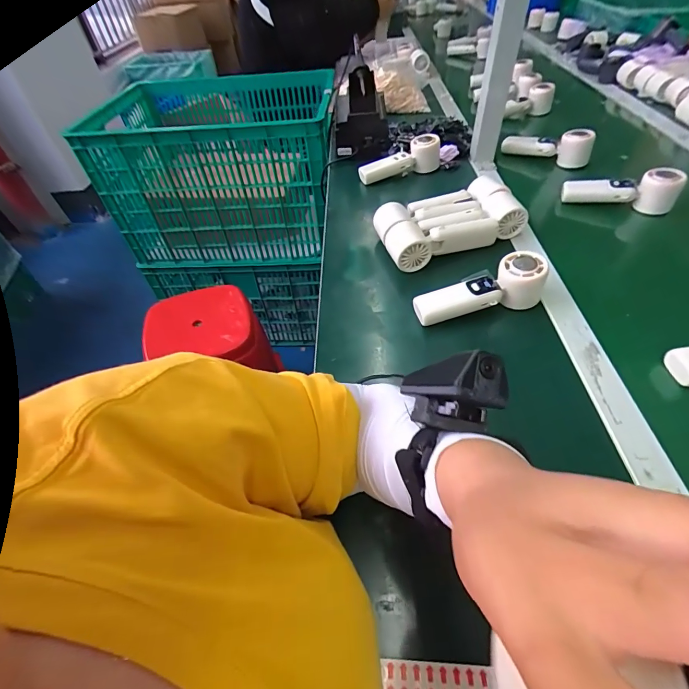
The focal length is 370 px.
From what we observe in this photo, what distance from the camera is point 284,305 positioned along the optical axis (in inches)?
55.17

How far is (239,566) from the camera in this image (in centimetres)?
18.8

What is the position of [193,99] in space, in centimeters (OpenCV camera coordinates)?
(-56.3, -91.6, 139.9)

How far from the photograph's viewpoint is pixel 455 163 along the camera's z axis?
785mm

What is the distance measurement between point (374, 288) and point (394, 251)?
0.058 metres

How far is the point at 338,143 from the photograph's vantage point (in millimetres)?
815

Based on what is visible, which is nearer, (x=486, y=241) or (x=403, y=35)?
(x=486, y=241)

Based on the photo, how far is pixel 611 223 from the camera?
26.17 inches

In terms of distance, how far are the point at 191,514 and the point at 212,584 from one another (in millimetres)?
34

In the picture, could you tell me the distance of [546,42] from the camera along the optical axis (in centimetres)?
154.5

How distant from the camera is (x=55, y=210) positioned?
222.0 cm

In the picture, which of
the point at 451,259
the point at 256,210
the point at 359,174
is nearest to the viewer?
the point at 451,259

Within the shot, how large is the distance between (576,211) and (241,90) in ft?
3.717

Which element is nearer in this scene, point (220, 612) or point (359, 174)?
point (220, 612)

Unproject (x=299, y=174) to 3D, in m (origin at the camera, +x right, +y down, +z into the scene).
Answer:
(-0.133, -0.499, 1.100)

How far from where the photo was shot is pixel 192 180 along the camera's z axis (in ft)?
3.365

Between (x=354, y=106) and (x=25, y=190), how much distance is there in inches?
88.66

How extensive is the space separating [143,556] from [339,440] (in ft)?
0.454

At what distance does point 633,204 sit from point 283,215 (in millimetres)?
829

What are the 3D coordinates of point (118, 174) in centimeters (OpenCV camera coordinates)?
(-61.0, -45.8, 101.0)

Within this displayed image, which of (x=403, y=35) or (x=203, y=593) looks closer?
(x=203, y=593)

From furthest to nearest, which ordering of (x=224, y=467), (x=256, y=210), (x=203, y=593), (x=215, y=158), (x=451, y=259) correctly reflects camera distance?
(x=256, y=210) → (x=215, y=158) → (x=451, y=259) → (x=224, y=467) → (x=203, y=593)

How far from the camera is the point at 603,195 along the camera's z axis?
2.086 ft
